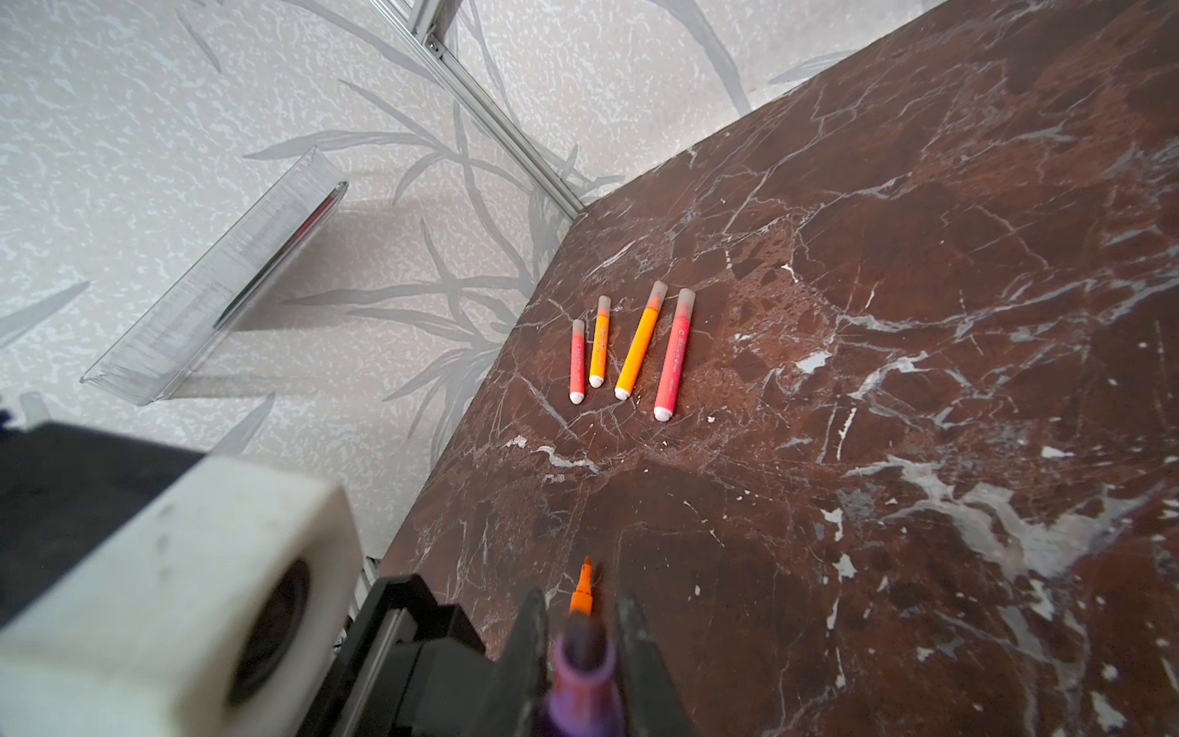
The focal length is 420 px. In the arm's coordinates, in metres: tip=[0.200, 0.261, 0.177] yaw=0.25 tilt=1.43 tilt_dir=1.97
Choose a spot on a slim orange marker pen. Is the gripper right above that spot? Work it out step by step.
Slim orange marker pen: pixel (624, 387)
Spot straight below the gripper: (569, 609)
Error right in the picture: about -0.078 m, ignoring height (the point only appears right of the landing spot because of the viewpoint)
Error up in the picture: about 0.258 m
Picture right, in the arm's axes = (cos(yaw), sin(yaw)) = (cos(0.25), sin(0.25)) = (0.969, 0.247)
Picture up, in the arm's axes = (-sin(yaw), cos(yaw)) = (-0.247, 0.969)
Move = error right * picture right + error up * picture up = -0.078 * (0.969, 0.247) + 0.258 * (-0.247, 0.969) = (-0.139, 0.231) m
New position = tip + move = (0.200, 0.261) + (-0.139, 0.231) = (0.061, 0.492) m
Distance to move = sqrt((-0.139)^2 + 0.231^2) = 0.270 m
Lined up (within 0.02 m)? 0.270 >= 0.02, so no
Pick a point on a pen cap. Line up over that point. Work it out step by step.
Pen cap: pixel (685, 303)
Spot straight below the gripper: (569, 609)
Error right in the picture: about 0.005 m
Error up in the picture: about 0.306 m
Picture right, in the arm's axes = (cos(yaw), sin(yaw)) = (cos(0.25), sin(0.25)) = (0.969, 0.247)
Picture up, in the arm's axes = (-sin(yaw), cos(yaw)) = (-0.247, 0.969)
Move = error right * picture right + error up * picture up = 0.005 * (0.969, 0.247) + 0.306 * (-0.247, 0.969) = (-0.071, 0.298) m
New position = tip + move = (0.200, 0.261) + (-0.071, 0.298) = (0.129, 0.559) m
Distance to move = sqrt((-0.071)^2 + 0.298^2) = 0.306 m
Lined up before the move (within 0.02 m)? 0.306 >= 0.02, so no
